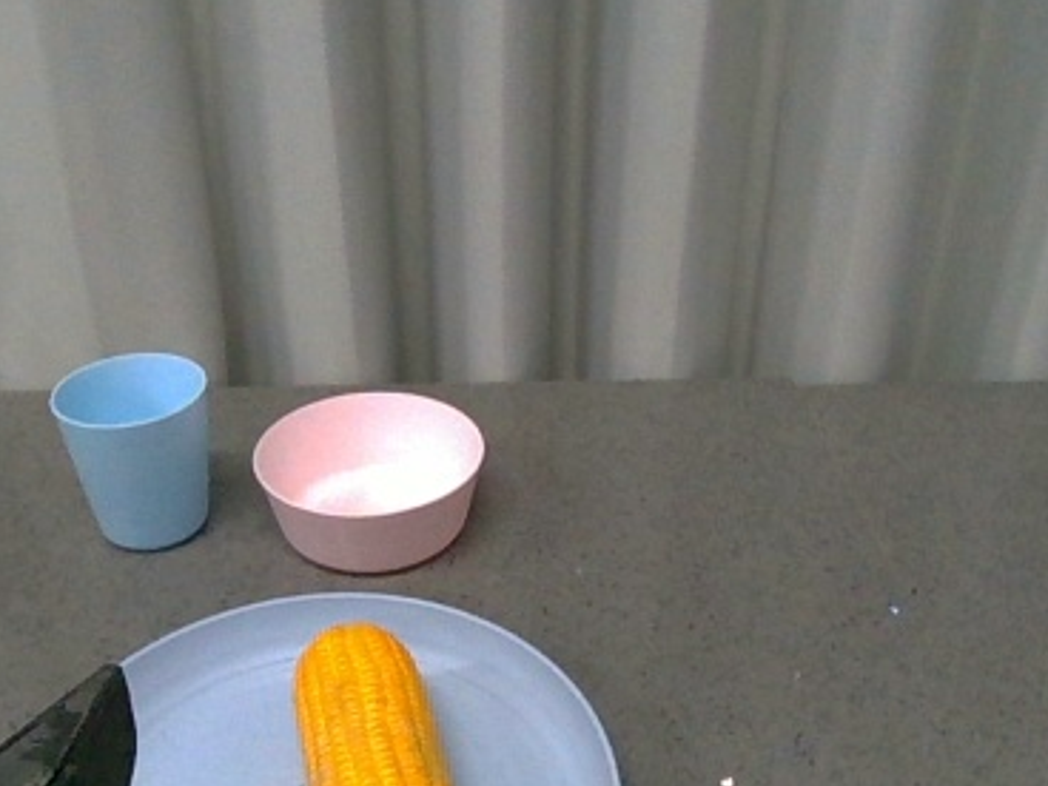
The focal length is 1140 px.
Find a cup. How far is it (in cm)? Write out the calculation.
Location: (132, 482)
Endpoints: (128, 354), (128, 548)
Apparent size = 548 - 354 = 194 px
True size: about 10.4 cm
Depth = focal length * true size / apparent size = 1140 * 10.4 / 194 = 61.1 cm
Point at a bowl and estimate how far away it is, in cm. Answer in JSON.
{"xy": [368, 477], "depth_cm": 63.7}
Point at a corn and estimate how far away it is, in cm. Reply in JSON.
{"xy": [380, 781], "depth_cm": 38.9}
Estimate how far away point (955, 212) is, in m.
0.724
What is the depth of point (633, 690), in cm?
49.3
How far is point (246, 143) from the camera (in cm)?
69.5
